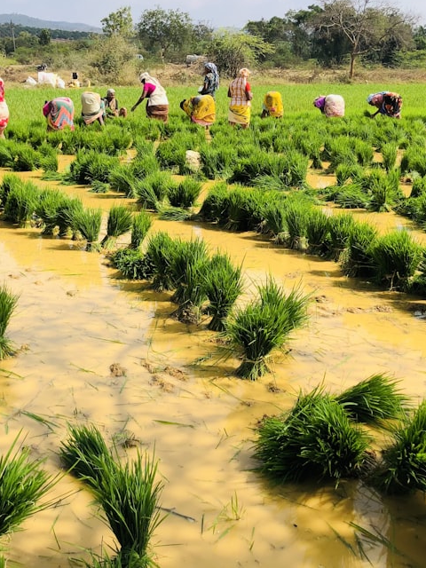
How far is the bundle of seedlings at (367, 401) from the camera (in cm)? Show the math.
Edges: (349, 415), (397, 382)
Actual span ≈ 24.6 cm
Apparent span = √((397 − 349)² + (415 − 382)²) = 58 px
Focal length ≈ 570 px
Distance = focal length × actual span ÷ apparent span = 570 × 24.6 ÷ 58 = 241.8 cm
